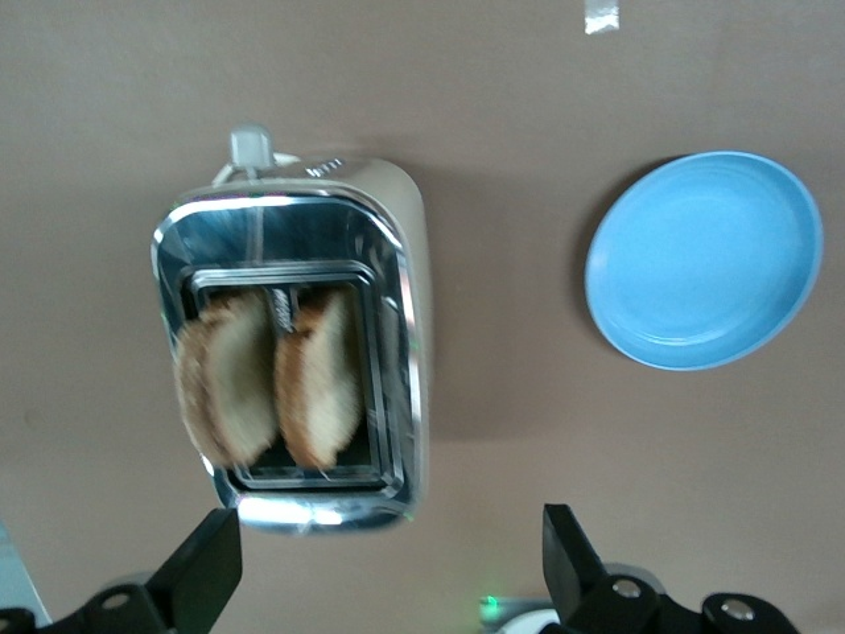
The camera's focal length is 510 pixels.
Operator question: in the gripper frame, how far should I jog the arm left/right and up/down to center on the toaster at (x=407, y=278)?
left 0.1 centimeters, up 7.6 centimeters
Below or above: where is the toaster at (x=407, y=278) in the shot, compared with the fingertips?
above
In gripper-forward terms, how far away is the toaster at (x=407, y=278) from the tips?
13.7 centimeters
